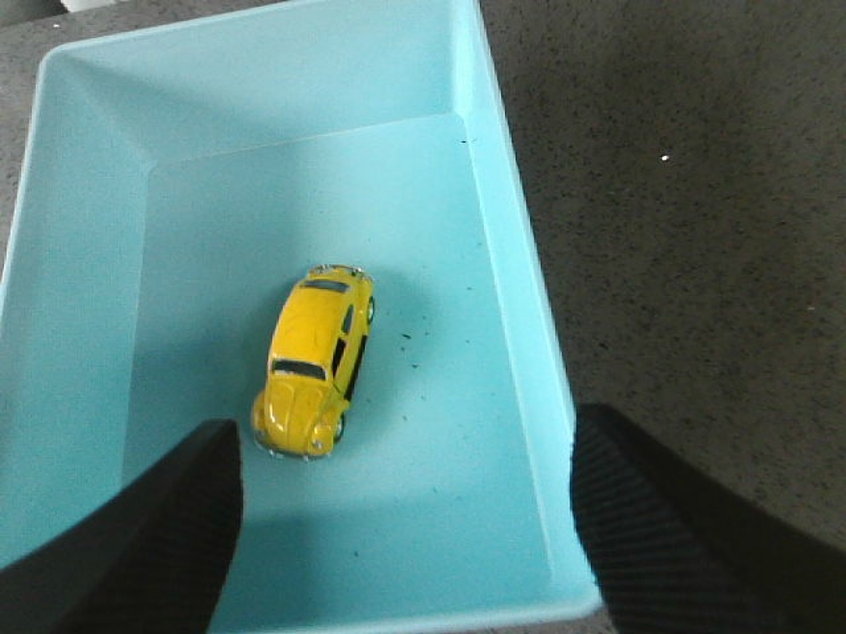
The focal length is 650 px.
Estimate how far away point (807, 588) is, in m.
0.07
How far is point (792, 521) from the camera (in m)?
0.31
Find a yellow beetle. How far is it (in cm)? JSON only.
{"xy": [321, 333], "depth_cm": 33.0}
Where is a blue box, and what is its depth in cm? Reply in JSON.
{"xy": [213, 157], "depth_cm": 44.1}
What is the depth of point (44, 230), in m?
0.31
